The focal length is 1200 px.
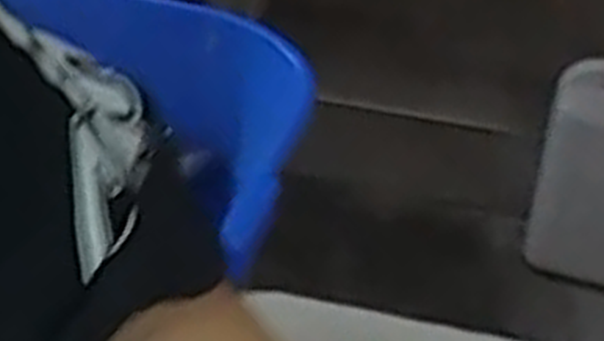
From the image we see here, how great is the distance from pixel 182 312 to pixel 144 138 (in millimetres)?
66

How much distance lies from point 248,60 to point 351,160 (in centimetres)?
139.1

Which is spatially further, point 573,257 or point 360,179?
point 360,179

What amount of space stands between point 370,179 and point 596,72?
613 millimetres

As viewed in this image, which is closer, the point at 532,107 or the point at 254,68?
the point at 254,68

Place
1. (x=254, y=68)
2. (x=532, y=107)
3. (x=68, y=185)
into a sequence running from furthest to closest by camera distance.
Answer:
(x=532, y=107)
(x=254, y=68)
(x=68, y=185)

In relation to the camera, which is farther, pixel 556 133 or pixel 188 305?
pixel 556 133

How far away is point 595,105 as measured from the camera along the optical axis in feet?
5.846

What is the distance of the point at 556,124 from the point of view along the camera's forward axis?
1798mm

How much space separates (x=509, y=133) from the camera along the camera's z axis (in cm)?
209.2

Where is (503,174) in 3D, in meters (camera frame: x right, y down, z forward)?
(0.343, 0.007, 2.098)

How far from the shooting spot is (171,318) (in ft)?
1.162

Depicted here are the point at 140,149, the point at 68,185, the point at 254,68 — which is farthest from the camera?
the point at 254,68

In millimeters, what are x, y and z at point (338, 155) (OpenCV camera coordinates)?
(70, -29, 2320)

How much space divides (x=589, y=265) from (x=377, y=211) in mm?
464

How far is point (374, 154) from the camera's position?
7.502ft

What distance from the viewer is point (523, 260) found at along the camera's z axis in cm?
195.4

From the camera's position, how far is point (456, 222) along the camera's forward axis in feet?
6.856

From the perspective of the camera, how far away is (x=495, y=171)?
210.8cm

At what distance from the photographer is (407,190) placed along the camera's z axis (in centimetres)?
221.5

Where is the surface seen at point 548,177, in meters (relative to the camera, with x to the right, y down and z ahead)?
(0.368, 0.010, 1.843)

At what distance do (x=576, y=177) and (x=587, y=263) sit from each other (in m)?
0.138
